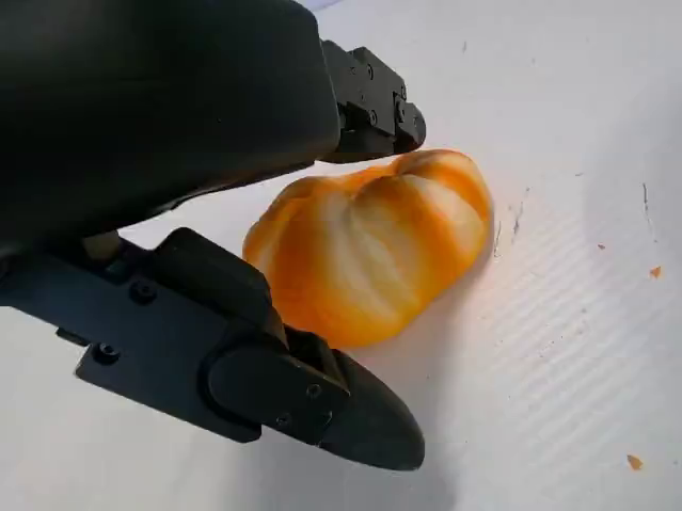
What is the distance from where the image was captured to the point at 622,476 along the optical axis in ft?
0.365

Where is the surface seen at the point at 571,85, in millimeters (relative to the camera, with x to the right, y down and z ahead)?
(117, -87, 211)

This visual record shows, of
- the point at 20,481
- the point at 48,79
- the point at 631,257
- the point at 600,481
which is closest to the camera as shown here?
the point at 48,79

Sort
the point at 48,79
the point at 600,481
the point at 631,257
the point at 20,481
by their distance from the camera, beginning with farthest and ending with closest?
1. the point at 20,481
2. the point at 631,257
3. the point at 600,481
4. the point at 48,79

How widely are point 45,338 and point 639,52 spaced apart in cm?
39.8

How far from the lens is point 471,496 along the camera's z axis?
12.4 centimetres

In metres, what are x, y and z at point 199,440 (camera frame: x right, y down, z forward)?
(-0.062, 0.081, 0.183)

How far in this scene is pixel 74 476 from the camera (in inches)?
7.89

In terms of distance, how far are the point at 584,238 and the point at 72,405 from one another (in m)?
0.271

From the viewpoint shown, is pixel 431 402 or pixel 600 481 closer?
pixel 600 481

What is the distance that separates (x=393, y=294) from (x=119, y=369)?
0.090m

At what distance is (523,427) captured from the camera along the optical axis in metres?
0.129

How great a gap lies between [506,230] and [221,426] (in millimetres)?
139

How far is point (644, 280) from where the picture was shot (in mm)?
138

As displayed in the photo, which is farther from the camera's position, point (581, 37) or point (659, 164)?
point (581, 37)

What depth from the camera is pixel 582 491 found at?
11.3cm

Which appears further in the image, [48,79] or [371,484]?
[371,484]

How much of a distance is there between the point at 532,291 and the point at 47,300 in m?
0.147

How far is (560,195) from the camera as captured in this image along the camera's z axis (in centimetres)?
17.4

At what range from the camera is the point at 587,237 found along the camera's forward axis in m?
0.157

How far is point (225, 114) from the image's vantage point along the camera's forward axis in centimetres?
6.5

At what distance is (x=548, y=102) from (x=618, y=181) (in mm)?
67

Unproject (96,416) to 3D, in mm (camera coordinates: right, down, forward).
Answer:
(-129, 86, 221)
